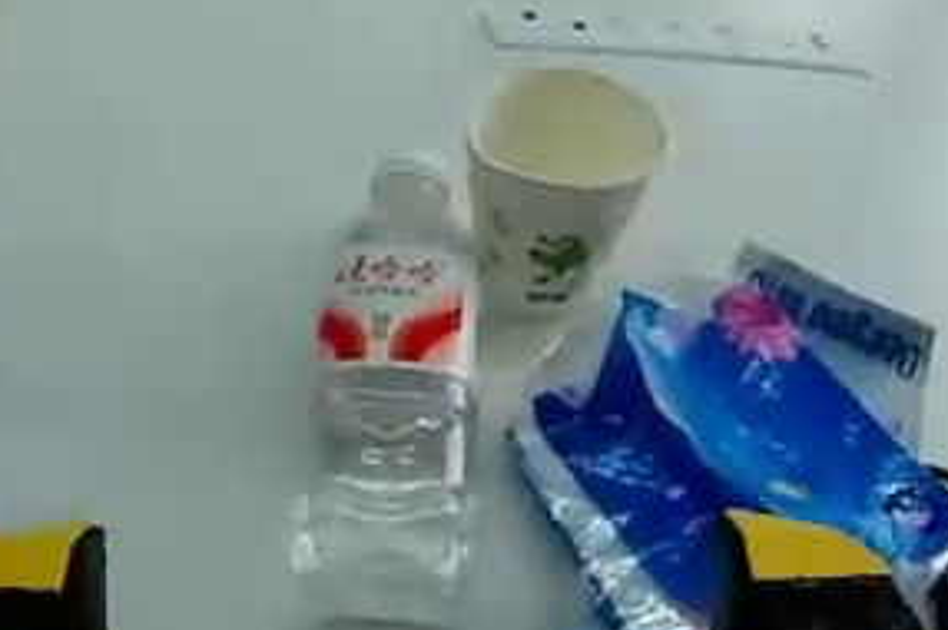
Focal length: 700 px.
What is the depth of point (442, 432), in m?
0.189
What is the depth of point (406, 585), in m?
0.191
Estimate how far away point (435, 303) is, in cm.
21.4
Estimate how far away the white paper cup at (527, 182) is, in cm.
23.9
